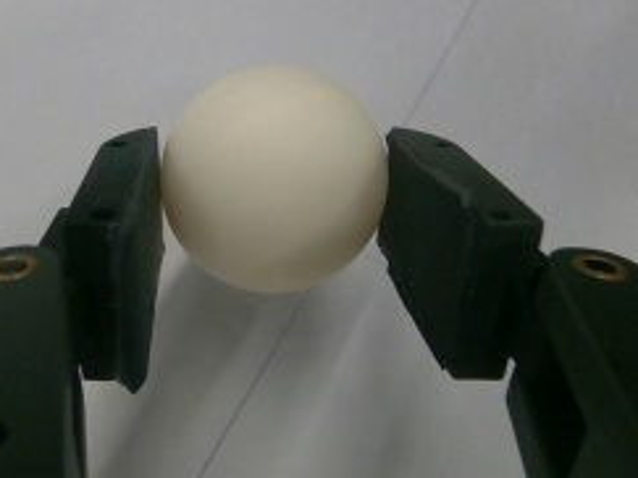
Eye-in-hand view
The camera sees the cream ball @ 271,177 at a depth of 7.7 centimetres.
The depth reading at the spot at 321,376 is 12.7 centimetres.
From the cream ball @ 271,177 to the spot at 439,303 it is 2.9 centimetres.
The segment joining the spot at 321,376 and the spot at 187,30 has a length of 10.5 centimetres.
